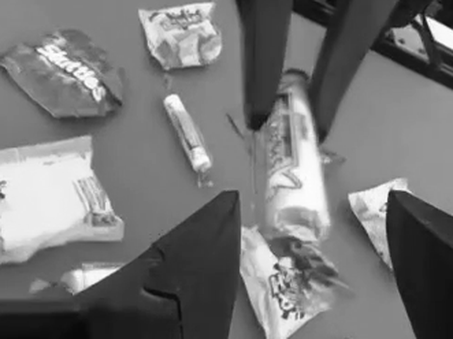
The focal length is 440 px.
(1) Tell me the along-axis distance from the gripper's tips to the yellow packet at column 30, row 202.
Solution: approximately 4.0 inches
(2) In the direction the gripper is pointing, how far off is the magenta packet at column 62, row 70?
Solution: approximately 7.9 inches
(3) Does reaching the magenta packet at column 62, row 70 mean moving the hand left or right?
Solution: left
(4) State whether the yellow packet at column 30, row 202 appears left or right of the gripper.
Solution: left
